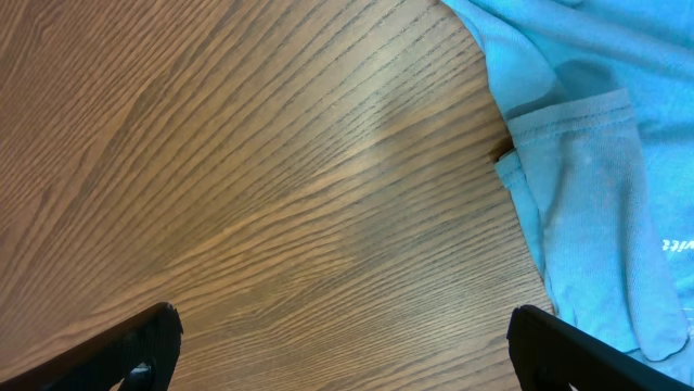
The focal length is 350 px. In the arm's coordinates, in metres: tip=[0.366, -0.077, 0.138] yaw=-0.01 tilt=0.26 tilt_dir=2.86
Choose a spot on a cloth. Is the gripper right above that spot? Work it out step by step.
Cloth: pixel (591, 58)
Where the gripper would land: (402, 171)
Offset right in the picture ≈ 0.091 m
Offset up in the picture ≈ 0.069 m
Picture right, in the arm's axes = (cos(yaw), sin(yaw)) = (cos(-0.01), sin(-0.01)) = (1.000, -0.010)
Picture up, in the arm's axes = (-sin(yaw), cos(yaw)) = (0.010, 1.000)
Move = offset right × picture right + offset up × picture up = 0.091 × (1.000, -0.010) + 0.069 × (0.010, 1.000) = (0.092, 0.068) m
Target = tip + move = (0.366, -0.077) + (0.092, 0.068) = (0.458, -0.009) m
Length of the move = √(0.092² + 0.068²) = 0.114 m
Lined up (within 0.02 m)? 0.114 ≥ 0.02, so no
